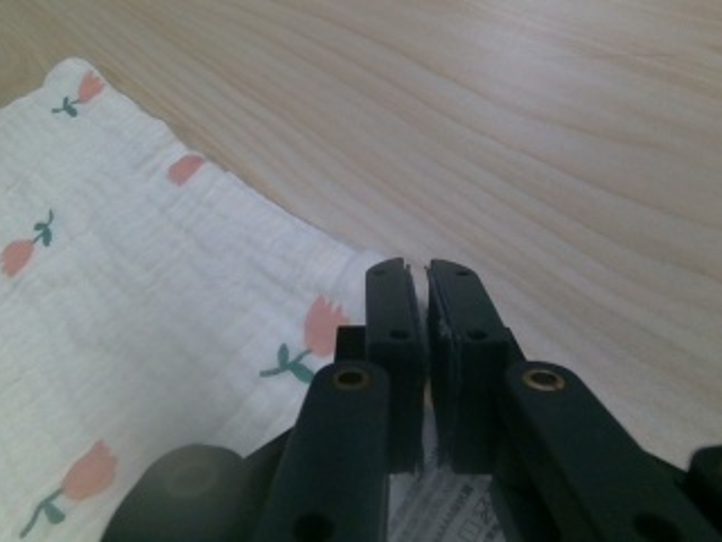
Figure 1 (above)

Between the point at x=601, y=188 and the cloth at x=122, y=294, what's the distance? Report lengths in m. That's roughly 0.157 meters.
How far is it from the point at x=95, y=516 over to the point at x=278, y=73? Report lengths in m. Straight line: 0.174 meters.
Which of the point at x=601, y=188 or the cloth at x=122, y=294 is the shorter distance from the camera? Looks like the point at x=601, y=188.
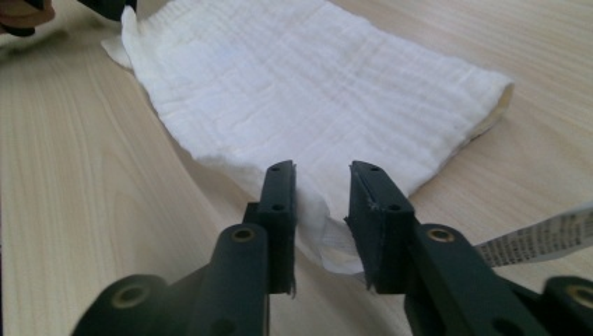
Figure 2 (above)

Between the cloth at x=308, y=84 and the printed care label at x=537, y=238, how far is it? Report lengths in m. I'd say 0.134 meters.
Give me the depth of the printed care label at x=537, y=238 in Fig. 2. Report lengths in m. It's 0.088 meters away.
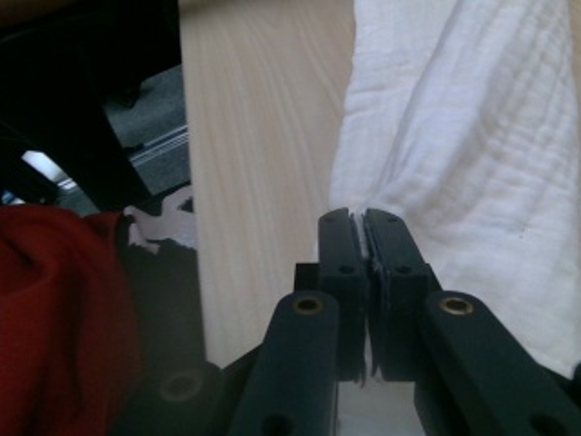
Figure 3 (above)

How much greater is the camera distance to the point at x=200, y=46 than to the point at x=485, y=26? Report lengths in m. 0.116 meters farther.
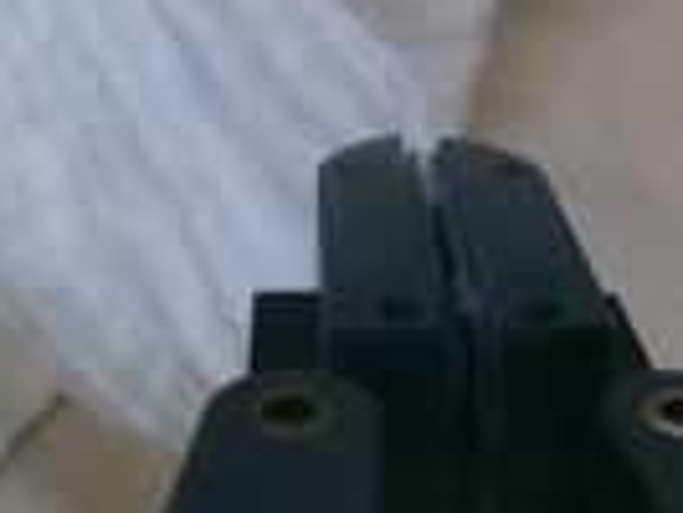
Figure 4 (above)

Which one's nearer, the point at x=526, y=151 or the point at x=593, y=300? I'd say the point at x=593, y=300.
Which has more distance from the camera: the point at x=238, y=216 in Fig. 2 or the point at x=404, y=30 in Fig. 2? The point at x=404, y=30 in Fig. 2, I'd say.
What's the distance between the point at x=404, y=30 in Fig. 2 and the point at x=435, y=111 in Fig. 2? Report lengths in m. ~0.081 meters
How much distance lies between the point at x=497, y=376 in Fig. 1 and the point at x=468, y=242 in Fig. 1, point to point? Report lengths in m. About 0.072 meters.
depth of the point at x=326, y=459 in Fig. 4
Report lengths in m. Approximately 0.068 meters.
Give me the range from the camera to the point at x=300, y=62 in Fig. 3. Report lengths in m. The point at x=300, y=62 in Fig. 3 sits about 0.233 meters away.
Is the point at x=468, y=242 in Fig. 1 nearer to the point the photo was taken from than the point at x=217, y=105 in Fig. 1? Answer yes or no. yes
